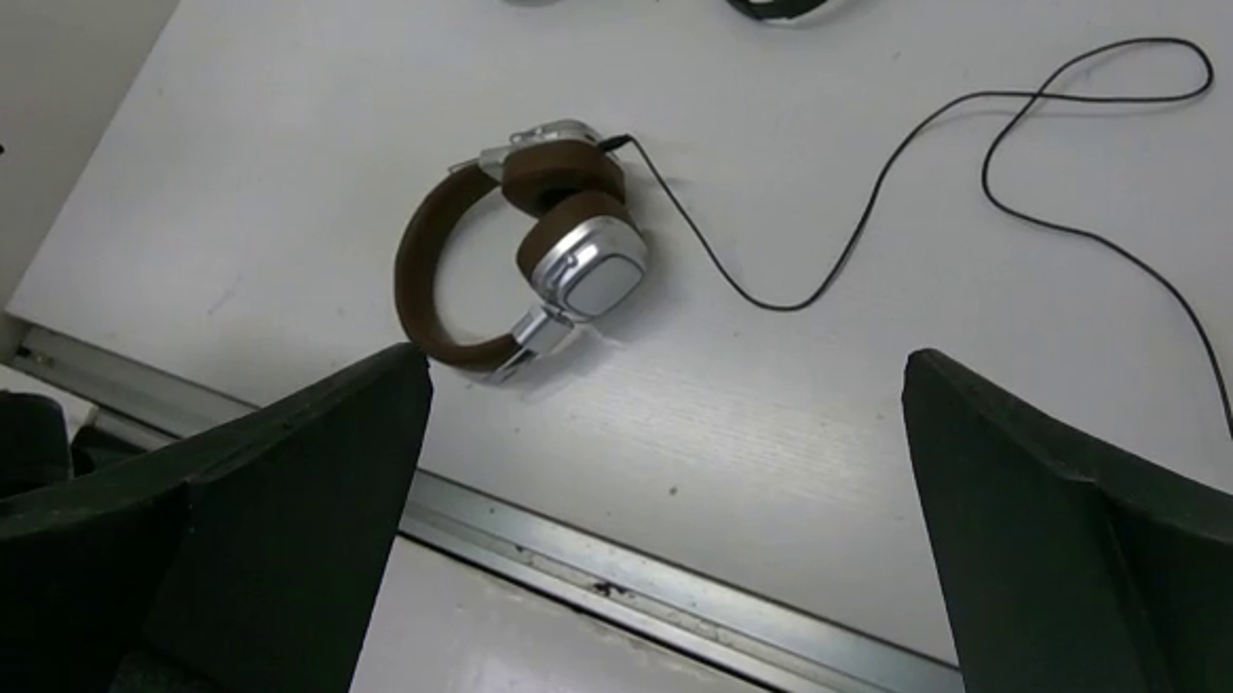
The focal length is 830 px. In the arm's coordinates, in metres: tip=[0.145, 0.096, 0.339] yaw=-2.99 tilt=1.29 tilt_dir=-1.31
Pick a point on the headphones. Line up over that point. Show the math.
Headphones: pixel (583, 254)
Going straight down, the gripper lands at: (907, 529)
Offset right in the image ≈ -0.162 m
Offset up in the image ≈ 0.152 m
Image right, in the arm's axes = (cos(yaw), sin(yaw)) = (cos(-2.99), sin(-2.99)) = (-0.989, -0.151)
Image up, in the arm's axes = (-sin(yaw), cos(yaw)) = (0.151, -0.989)
Move = offset right × image right + offset up × image up = -0.162 × (-0.989, -0.151) + 0.152 × (0.151, -0.989) = (0.183, -0.126) m
New position = tip + move = (0.145, 0.096) + (0.183, -0.126) = (0.328, -0.030) m
Distance to move = √(0.183² + (-0.126)²) = 0.222 m
Lined up already (within 0.02 m)? 0.222 ≥ 0.02, so no
